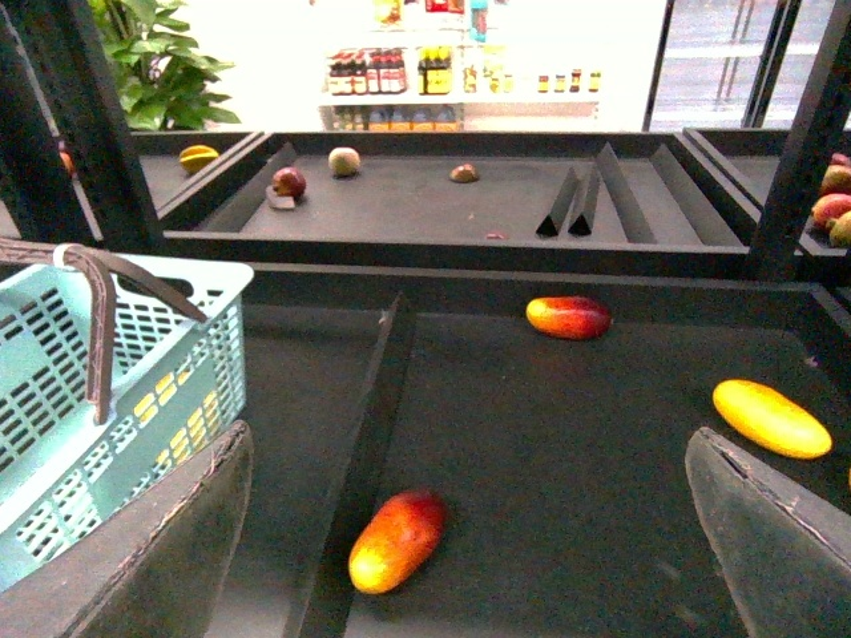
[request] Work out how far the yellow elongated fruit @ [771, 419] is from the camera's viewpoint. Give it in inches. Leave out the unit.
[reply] 23.4
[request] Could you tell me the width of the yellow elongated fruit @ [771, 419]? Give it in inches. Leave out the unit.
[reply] 2.6
